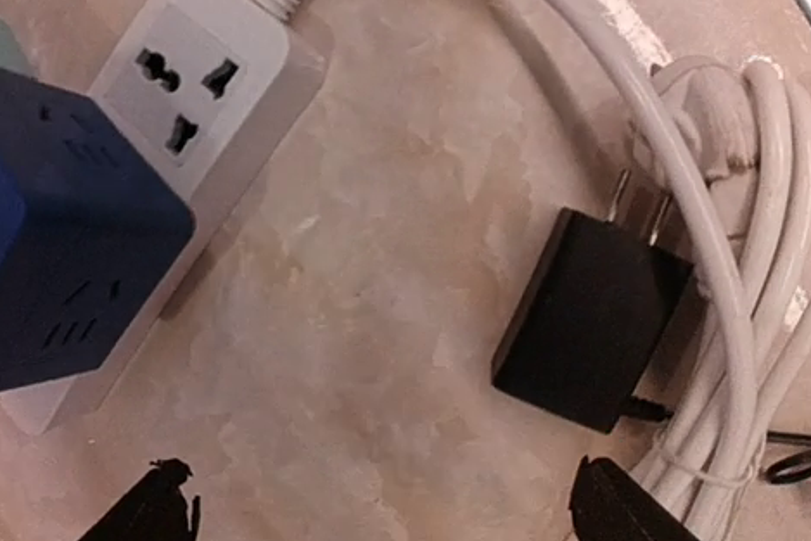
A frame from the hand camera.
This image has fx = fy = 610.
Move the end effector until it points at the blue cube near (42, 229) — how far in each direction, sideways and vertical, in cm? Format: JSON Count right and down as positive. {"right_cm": -6.3, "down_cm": -3.6}
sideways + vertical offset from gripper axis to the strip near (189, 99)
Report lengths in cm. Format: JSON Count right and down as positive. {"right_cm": -5.0, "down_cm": -4.1}
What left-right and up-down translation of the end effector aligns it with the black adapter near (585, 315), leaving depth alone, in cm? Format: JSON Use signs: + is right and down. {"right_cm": 5.0, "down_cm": 0.0}
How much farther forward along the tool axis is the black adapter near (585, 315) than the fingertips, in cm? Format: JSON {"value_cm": 4.9}
